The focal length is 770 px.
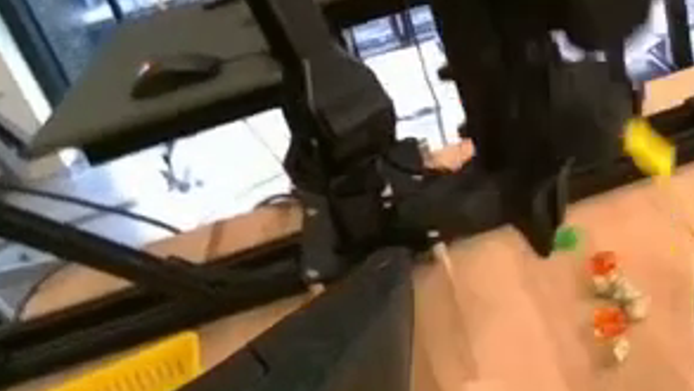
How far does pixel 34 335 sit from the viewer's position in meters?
0.745

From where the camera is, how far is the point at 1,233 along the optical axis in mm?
653

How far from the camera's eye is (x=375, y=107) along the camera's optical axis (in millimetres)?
627

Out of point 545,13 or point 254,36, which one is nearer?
point 545,13

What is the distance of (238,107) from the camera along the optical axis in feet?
3.437

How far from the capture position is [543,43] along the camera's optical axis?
39.6cm

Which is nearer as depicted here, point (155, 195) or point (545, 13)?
point (545, 13)

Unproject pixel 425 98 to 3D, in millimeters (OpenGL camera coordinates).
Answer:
(315, 384, -3008)

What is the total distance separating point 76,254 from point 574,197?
0.412 metres

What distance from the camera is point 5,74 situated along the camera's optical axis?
3517mm

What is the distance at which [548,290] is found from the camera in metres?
0.569

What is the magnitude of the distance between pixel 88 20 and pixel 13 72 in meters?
0.379

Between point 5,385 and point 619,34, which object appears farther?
point 5,385

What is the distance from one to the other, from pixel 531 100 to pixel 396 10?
2.034 feet

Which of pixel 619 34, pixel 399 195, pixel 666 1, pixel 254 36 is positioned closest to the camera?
pixel 619 34

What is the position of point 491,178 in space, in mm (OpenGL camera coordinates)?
(91, 10, -472)

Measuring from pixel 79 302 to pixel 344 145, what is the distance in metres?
0.312

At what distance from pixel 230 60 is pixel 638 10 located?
2.648 ft

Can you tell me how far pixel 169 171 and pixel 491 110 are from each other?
290.3cm

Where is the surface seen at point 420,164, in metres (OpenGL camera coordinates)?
(0.074, 0.030, -0.750)

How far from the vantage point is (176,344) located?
1.900 ft

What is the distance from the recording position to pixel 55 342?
2.388 feet

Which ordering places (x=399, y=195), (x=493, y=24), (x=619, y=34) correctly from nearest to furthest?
(x=619, y=34) < (x=493, y=24) < (x=399, y=195)
